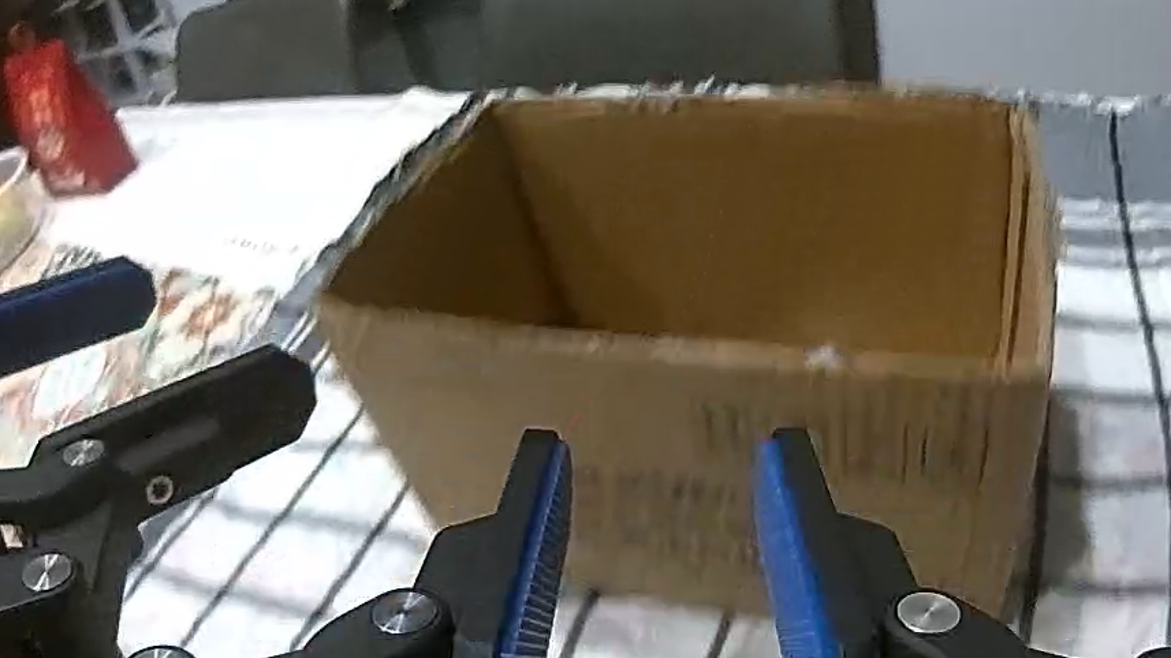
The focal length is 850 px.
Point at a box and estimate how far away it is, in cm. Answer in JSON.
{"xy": [662, 280], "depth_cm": 40.2}
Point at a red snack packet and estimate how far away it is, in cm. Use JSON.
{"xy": [70, 133], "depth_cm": 77.5}
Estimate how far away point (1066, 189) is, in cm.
48.9
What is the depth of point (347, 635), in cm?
7.7
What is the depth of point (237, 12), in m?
0.933
